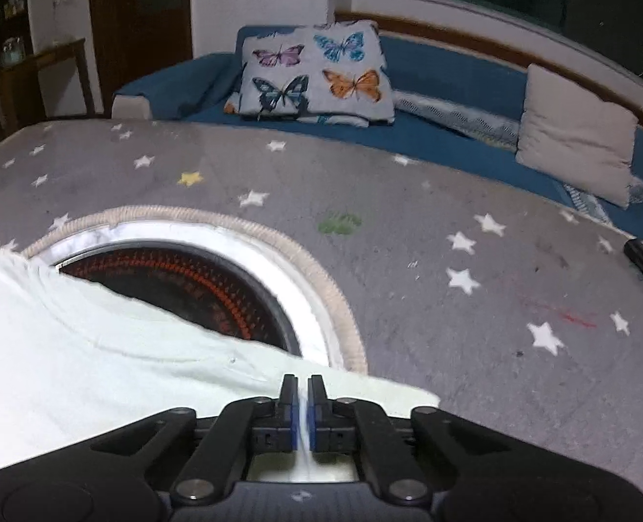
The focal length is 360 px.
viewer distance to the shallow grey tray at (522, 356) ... not in this picture
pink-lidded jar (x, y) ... no pink-lidded jar visible
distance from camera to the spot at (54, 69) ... 1.92 metres
